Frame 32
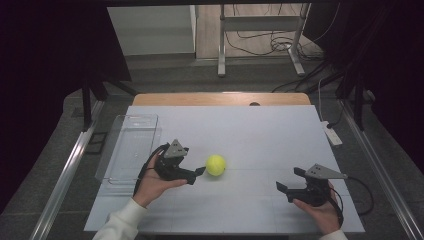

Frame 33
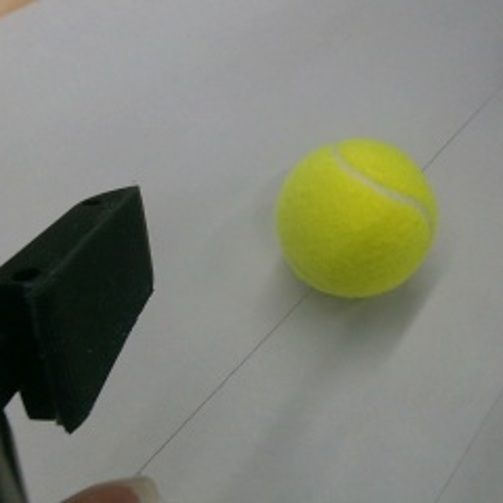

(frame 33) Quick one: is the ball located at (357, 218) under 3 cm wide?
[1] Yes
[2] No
[2]
